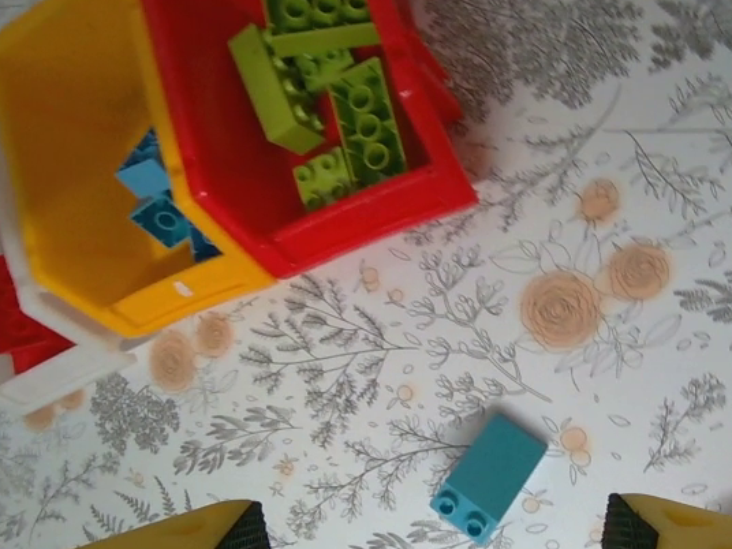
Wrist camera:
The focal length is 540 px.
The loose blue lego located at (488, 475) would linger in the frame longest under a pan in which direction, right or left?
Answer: Right.
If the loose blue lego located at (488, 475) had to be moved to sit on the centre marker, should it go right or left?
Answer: Left.
